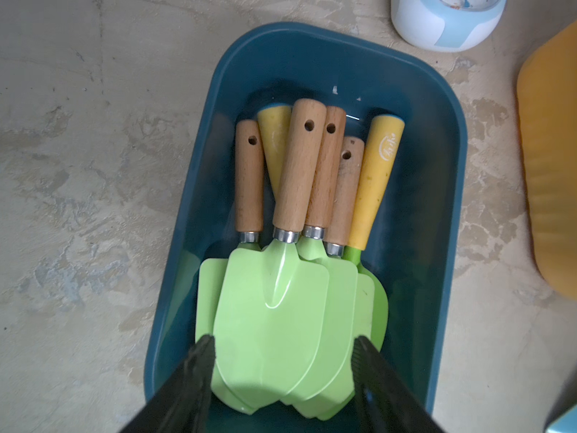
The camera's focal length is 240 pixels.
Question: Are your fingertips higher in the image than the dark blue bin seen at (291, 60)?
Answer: No

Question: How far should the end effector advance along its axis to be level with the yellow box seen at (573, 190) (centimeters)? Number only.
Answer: 11.1

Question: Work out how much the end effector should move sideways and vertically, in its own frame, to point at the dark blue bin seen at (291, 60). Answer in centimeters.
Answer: 0.3 right / 9.9 up

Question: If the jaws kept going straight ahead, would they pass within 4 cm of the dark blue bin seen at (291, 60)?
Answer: No

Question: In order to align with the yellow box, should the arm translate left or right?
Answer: right

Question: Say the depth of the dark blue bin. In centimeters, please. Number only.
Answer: 16.8

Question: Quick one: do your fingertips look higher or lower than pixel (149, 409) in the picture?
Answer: Higher

